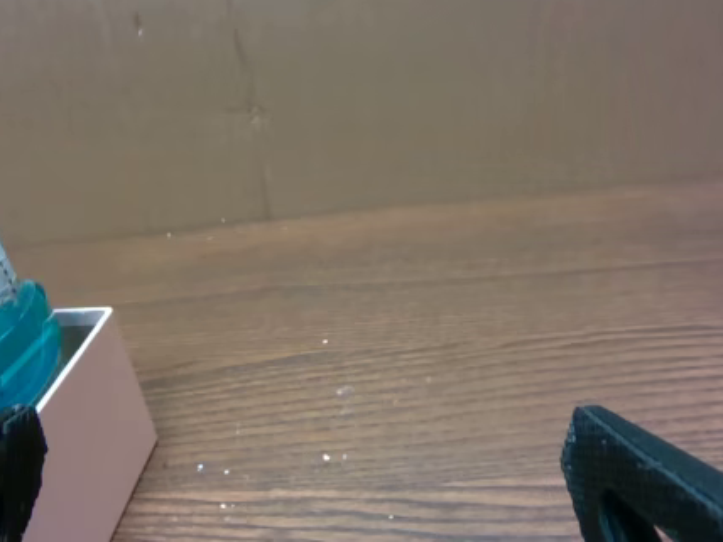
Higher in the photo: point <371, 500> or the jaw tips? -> the jaw tips
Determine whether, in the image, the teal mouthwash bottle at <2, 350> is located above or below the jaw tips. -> above
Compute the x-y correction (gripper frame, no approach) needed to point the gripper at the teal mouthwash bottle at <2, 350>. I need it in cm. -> left: 13.2 centimeters, down: 7.6 centimeters
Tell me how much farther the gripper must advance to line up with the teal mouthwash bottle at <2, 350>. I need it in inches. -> 5.0 inches
